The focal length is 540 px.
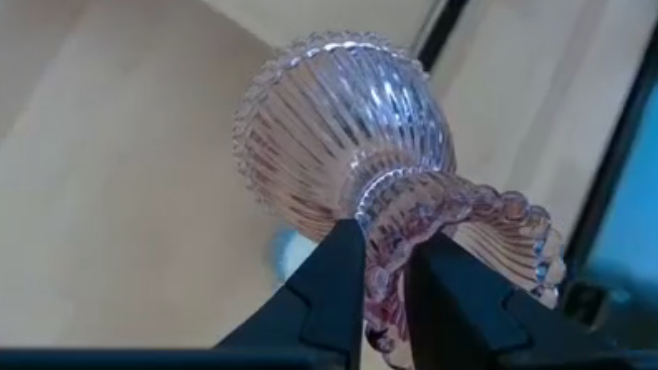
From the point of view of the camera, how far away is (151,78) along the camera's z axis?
15.38 inches

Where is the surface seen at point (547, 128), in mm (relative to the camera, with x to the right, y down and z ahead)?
(217, -56, 527)

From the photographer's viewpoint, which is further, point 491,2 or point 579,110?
point 579,110

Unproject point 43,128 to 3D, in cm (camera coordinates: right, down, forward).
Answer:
(-19.7, -3.9, 36.6)

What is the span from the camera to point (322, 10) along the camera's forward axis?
11.08 inches

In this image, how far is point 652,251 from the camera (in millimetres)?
591

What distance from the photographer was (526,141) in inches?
20.40

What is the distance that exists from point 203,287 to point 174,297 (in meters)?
0.021

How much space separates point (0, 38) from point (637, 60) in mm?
597

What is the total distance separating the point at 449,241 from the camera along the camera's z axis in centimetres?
9.3

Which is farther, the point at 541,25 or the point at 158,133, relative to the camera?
the point at 541,25

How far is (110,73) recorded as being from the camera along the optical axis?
0.380 metres

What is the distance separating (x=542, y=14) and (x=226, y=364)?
562mm

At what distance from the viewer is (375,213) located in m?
0.121

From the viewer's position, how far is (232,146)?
0.414 meters

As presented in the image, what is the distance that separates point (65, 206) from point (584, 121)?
19.03 inches

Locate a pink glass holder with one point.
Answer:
(350, 136)

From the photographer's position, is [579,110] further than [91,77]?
Yes
